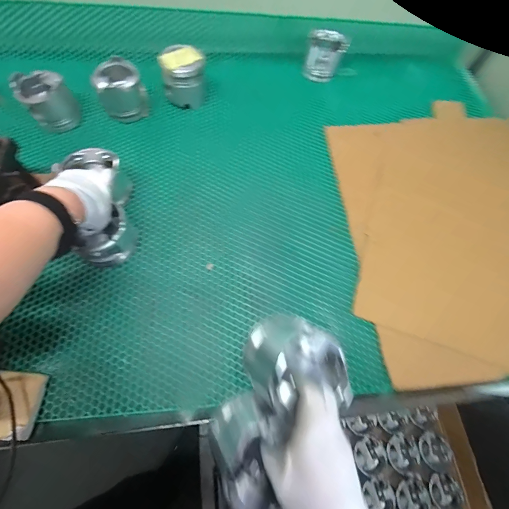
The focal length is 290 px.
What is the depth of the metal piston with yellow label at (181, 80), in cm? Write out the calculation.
Edge pixels: (181, 44), (181, 108)
Physical size ≈ 14.6 cm
Size in pixels = 108 − 44 = 64 px
Distance from the camera = focal length × physical size ÷ size in pixels = 290 × 14.6 ÷ 64 = 66.2 cm
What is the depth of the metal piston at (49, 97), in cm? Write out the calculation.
Edge pixels: (15, 72), (69, 130)
Physical size ≈ 16.6 cm
Size in pixels = √((69 − 15)² + (130 − 72)²) = 79 px
Distance from the camera = focal length × physical size ÷ size in pixels = 290 × 16.6 ÷ 79 = 60.9 cm
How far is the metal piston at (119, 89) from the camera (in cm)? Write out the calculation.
Edge pixels: (109, 58), (138, 120)
Physical size ≈ 15.2 cm
Size in pixels = √((138 − 109)² + (120 − 58)²) = 68 px
Distance from the camera = focal length × physical size ÷ size in pixels = 290 × 15.2 ÷ 68 = 64.8 cm
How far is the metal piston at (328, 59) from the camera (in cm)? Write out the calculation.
Edge pixels: (330, 30), (321, 82)
Physical size ≈ 13.8 cm
Size in pixels = √((330 − 321)² + (82 − 30)²) = 53 px
Distance from the camera = focal length × physical size ÷ size in pixels = 290 × 13.8 ÷ 53 = 75.5 cm
